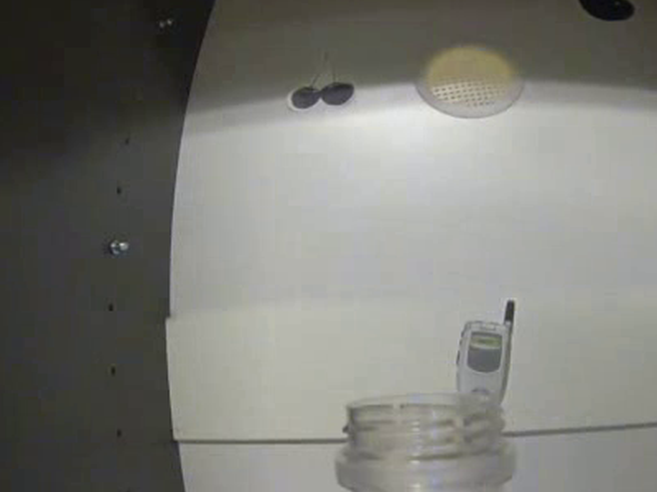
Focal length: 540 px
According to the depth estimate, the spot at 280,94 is thirty centimetres from the camera.
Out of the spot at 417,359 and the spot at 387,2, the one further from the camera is the spot at 387,2.
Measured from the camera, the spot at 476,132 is twenty-six centimetres away.
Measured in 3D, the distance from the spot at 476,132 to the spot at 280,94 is eleven centimetres.
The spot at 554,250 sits twenty-four centimetres from the camera.
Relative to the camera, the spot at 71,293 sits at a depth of twenty centimetres.
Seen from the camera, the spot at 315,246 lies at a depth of twenty-six centimetres.
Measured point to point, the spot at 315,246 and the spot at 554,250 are twelve centimetres apart.
